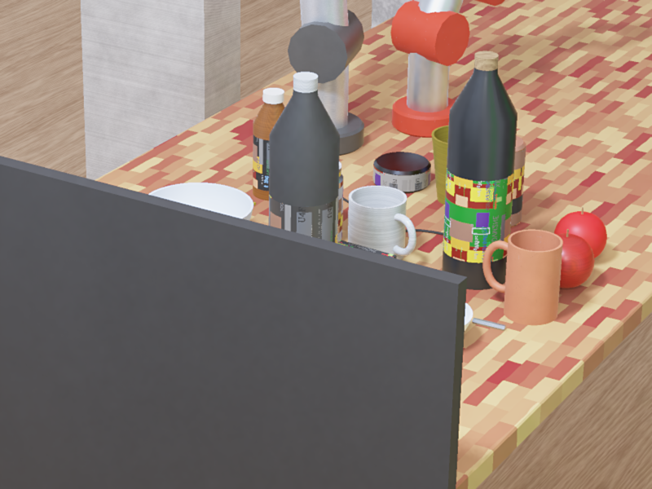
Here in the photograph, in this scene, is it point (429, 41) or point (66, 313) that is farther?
point (429, 41)

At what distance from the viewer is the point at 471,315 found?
2480 millimetres

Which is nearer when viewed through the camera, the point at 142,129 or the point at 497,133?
the point at 497,133

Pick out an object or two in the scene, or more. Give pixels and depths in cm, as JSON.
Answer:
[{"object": "mug", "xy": [381, 220], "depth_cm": 267.0}]

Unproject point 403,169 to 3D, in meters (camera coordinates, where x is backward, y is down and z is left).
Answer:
(-2.917, -0.110, -0.113)

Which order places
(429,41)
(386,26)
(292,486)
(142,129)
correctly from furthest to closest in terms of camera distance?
(142,129) > (386,26) > (429,41) > (292,486)

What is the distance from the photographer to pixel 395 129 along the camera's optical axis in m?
3.157

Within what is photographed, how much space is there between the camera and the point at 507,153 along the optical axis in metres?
2.567

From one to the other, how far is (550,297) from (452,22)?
0.676 m

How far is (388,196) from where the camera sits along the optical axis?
273.3 cm

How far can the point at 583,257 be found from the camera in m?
2.609

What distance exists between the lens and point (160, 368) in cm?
229.0

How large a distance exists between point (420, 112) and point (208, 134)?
13.09 inches

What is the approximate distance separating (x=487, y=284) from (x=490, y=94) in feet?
0.853

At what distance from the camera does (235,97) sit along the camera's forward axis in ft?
15.517

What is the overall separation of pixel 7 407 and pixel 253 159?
0.615 m

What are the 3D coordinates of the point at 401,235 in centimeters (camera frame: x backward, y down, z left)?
(-269.9, -1.2, -10.2)

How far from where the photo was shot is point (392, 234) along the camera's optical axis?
2685 mm
